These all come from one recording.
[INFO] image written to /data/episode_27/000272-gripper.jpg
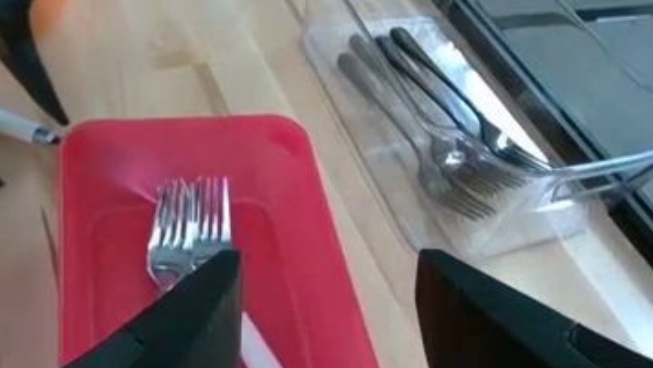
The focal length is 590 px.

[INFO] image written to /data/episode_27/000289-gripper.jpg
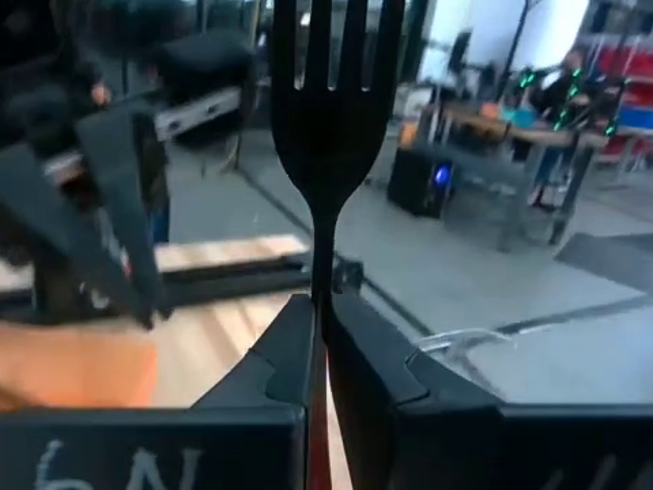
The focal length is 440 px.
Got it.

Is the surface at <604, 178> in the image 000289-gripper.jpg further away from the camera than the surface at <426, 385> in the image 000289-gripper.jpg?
yes
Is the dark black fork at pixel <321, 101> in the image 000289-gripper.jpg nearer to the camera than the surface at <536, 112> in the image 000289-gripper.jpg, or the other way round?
the dark black fork at pixel <321, 101> in the image 000289-gripper.jpg
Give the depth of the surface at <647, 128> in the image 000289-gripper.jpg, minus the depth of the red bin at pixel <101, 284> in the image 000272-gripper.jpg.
455.1 cm
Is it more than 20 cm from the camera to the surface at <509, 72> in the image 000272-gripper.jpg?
yes
